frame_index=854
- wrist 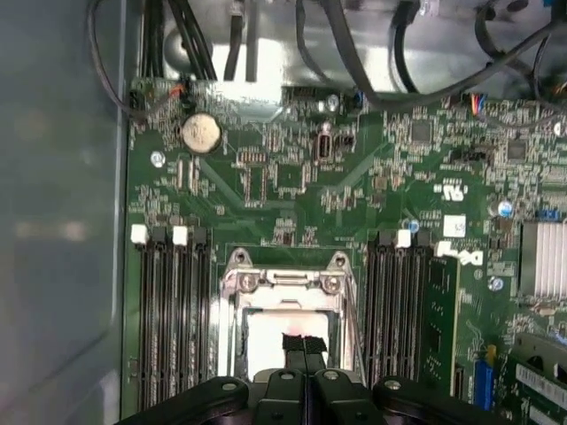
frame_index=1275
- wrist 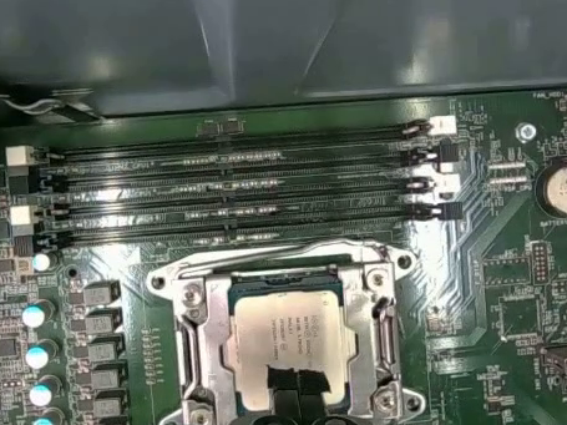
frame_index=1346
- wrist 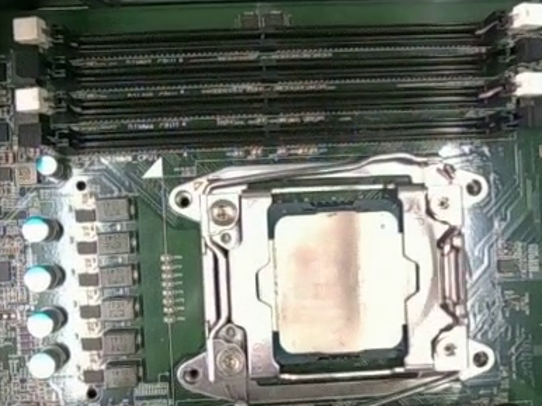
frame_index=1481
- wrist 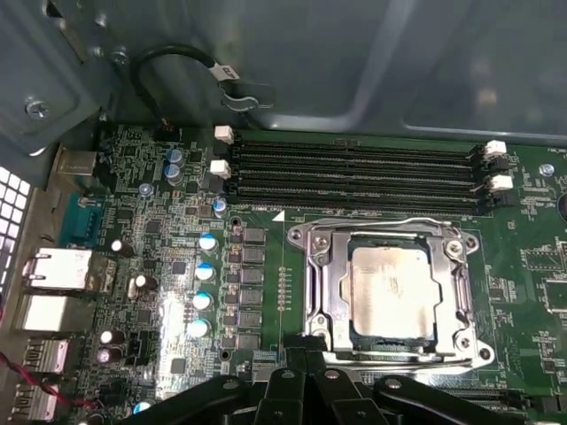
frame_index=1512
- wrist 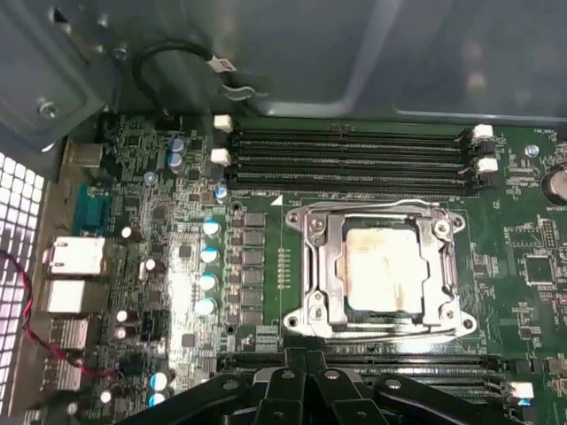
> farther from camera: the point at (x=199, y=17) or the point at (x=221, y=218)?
the point at (x=221, y=218)
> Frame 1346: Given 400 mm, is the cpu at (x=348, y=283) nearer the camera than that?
yes
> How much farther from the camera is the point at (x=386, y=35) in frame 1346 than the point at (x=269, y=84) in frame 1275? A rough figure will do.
26 mm
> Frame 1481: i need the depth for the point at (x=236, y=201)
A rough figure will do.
approximately 188 mm
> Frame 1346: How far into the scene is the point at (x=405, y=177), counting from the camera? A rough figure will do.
approximately 180 mm
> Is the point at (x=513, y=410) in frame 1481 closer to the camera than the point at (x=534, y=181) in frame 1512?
yes
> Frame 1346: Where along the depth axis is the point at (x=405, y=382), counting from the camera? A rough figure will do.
approximately 178 mm
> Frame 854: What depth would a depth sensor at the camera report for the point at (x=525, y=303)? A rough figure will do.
approximately 206 mm
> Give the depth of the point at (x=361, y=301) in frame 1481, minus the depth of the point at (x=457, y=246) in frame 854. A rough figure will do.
-32 mm
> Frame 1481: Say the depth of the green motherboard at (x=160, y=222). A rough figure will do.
approximately 187 mm
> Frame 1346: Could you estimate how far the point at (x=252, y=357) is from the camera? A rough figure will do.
approximately 171 mm
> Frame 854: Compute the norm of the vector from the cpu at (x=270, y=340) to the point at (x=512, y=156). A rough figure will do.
approximately 175 mm
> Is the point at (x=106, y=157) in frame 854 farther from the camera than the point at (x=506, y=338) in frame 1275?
no
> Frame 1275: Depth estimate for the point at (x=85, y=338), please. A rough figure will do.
approximately 186 mm
